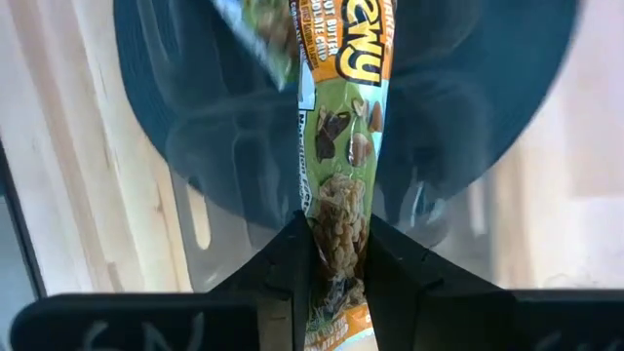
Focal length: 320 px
Q1. How far off is the surface at <176, 255> from whoever took this picture? Give it in centimeters.
A1. The camera's distance to the surface at <176, 255> comes out to 32.3 centimetres.

Q2. Length of the straight line joining the surface at <540, 75> and the surface at <605, 71>? Give it in centimeters.
A2. The segment joining the surface at <540, 75> and the surface at <605, 71> has a length of 4.1 centimetres.

Q3. So how far away from us is the surface at <605, 71> in this picture? Give it in centimeters.
A3. The z-distance from the camera to the surface at <605, 71> is 22.1 centimetres.

